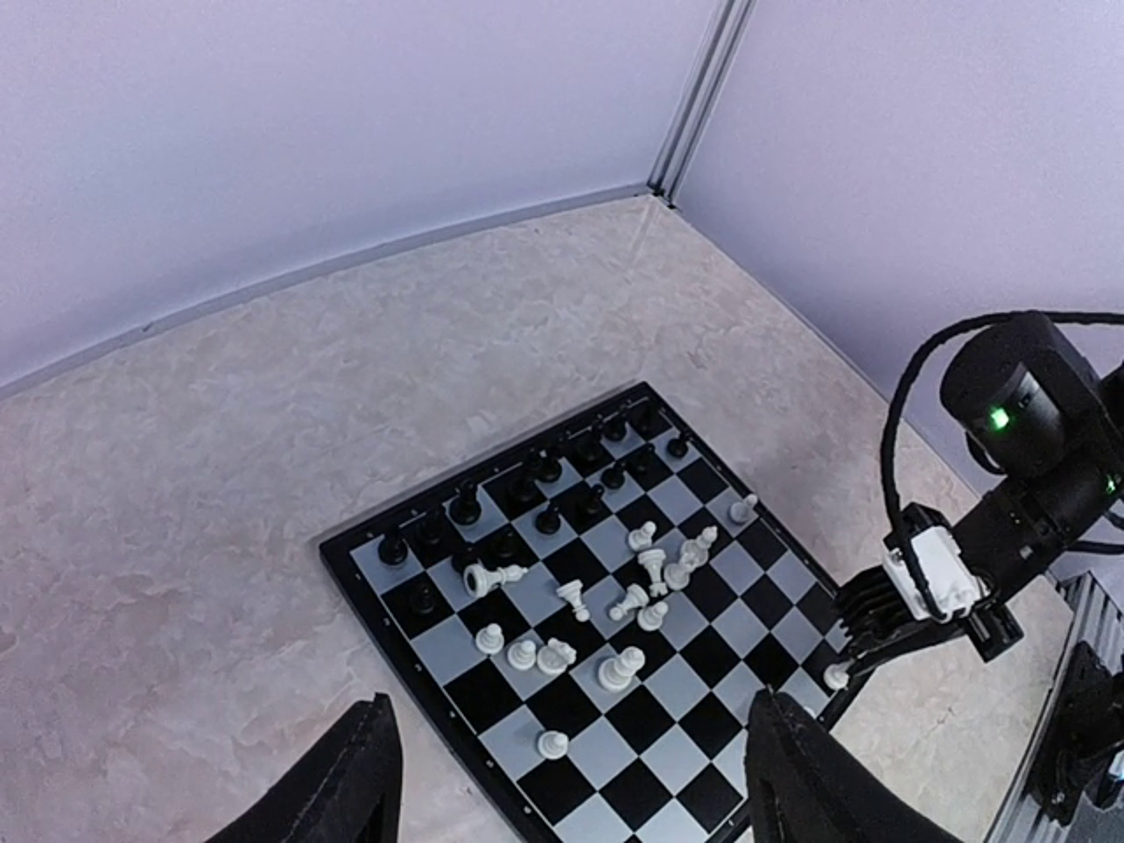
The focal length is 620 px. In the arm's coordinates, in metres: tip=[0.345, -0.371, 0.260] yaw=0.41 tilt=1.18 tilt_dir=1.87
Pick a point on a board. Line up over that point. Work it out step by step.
Board: at (345, 568)
Where the gripper would land: (450, 822)
Offset right in the image ≈ -0.072 m
Offset up in the image ≈ 0.138 m
Image right, in the arm's axes = (cos(yaw), sin(yaw)) = (cos(0.41), sin(0.41)) = (0.917, 0.399)
Image up, in the arm's axes = (-sin(yaw), cos(yaw)) = (-0.399, 0.917)
Move = offset right × image right + offset up × image up = -0.072 × (0.917, 0.399) + 0.138 × (-0.399, 0.917) = (-0.121, 0.098) m
Target = tip + move = (0.345, -0.371) + (-0.121, 0.098) = (0.224, -0.273) m
Length of the move = √((-0.121)² + 0.098²) = 0.156 m
Lined up already (within 0.02 m)? 0.156 ≥ 0.02, so no
